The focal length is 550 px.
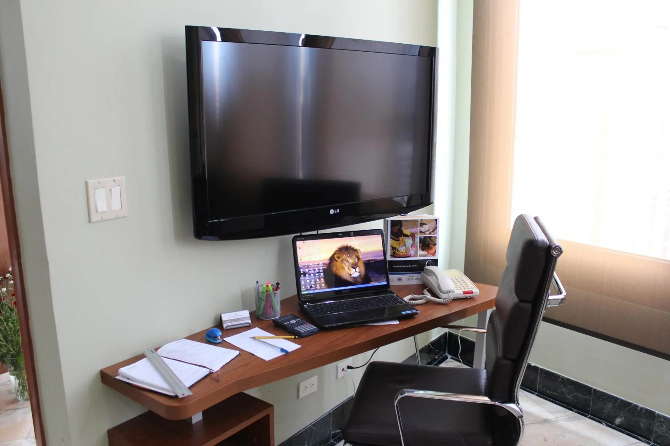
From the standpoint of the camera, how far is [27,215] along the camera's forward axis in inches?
57.7

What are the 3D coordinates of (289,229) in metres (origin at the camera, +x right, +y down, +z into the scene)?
(-0.16, 0.02, 1.97)

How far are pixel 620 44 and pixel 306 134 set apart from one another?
1.43 meters

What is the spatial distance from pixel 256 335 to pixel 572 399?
178cm

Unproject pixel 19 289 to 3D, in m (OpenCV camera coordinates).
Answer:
(-0.89, 0.19, 1.56)

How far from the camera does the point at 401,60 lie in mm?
2182

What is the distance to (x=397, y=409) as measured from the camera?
1627 millimetres

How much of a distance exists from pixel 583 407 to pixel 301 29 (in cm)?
221

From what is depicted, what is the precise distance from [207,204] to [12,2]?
2.37 feet

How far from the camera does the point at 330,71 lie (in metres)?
1.96

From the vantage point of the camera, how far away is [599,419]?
263 centimetres

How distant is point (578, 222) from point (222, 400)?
184 cm

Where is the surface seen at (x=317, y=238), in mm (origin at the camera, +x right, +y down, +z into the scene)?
(-66, 60, 2102)

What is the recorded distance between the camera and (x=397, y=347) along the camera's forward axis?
2889 mm

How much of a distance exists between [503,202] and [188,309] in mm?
1707

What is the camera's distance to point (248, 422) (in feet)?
5.41

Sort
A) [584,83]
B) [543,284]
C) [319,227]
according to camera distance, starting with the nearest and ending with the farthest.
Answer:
1. [543,284]
2. [319,227]
3. [584,83]

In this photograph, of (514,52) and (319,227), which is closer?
(319,227)

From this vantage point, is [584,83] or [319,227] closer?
[319,227]

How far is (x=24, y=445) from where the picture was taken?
91.1 inches

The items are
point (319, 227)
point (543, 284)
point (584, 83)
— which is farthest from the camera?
point (584, 83)

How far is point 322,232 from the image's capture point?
2.35 meters

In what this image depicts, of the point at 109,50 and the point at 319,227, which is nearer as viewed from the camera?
the point at 109,50
